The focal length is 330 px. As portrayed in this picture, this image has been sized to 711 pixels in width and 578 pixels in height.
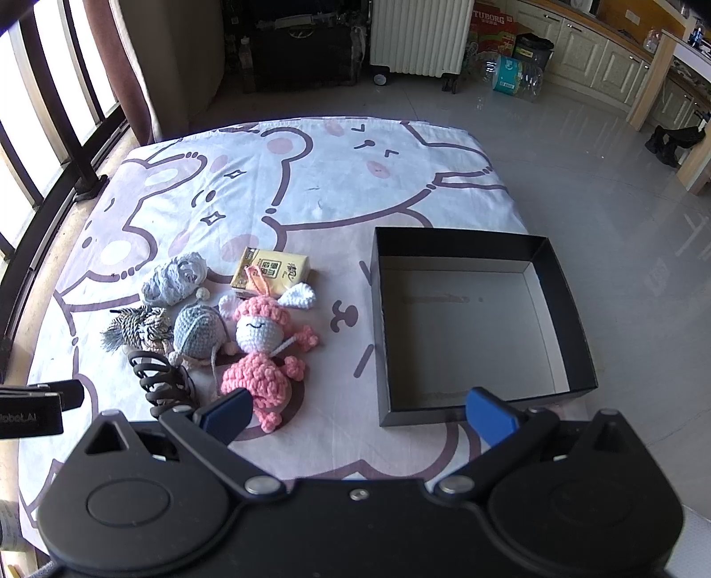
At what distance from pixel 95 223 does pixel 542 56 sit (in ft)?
5.883

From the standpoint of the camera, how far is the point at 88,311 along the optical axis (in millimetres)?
336

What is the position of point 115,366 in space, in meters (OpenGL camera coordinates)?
(-0.286, -0.067, -0.301)

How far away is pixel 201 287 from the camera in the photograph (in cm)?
33.8

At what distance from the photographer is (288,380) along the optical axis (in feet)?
1.005

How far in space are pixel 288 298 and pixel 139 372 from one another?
0.543ft

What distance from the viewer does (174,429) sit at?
2.71 inches

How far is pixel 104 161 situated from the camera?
24.85 inches

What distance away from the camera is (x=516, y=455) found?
6.3 centimetres

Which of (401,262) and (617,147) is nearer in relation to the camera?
(401,262)

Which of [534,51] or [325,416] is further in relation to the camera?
[534,51]

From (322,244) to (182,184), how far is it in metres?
0.286

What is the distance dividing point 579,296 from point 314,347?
0.576m

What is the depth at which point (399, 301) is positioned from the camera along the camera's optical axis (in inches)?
13.83

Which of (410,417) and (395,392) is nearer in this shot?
(410,417)

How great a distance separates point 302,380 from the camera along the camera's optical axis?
12.09 inches

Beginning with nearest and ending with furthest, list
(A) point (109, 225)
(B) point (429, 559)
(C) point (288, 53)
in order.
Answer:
(B) point (429, 559)
(A) point (109, 225)
(C) point (288, 53)

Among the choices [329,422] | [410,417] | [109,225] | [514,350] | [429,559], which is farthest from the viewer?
[109,225]

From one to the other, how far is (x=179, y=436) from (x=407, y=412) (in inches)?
7.66

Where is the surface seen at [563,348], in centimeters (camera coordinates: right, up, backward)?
(20.9, -4.1, -29.6)

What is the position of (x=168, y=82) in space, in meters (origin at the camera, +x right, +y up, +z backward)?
(-0.457, 0.532, -0.545)

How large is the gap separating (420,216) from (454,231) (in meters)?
0.113

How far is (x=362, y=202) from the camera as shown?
43.2 cm
